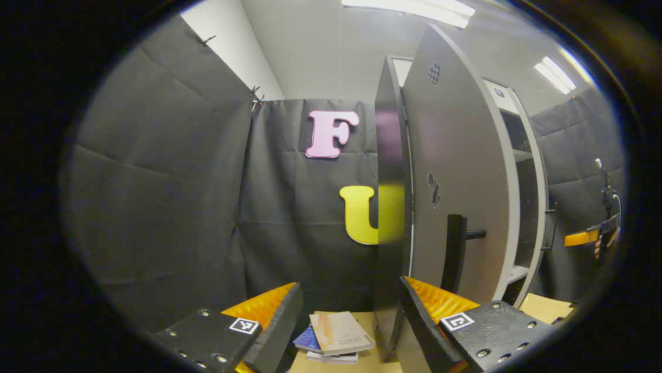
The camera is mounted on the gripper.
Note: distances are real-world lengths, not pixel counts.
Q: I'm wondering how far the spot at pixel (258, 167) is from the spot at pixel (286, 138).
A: 22.4 centimetres
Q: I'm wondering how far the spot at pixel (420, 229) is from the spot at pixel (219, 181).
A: 81.0 centimetres
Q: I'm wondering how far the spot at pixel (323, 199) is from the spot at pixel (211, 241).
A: 56.9 centimetres
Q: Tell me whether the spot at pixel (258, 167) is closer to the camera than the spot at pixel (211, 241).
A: No
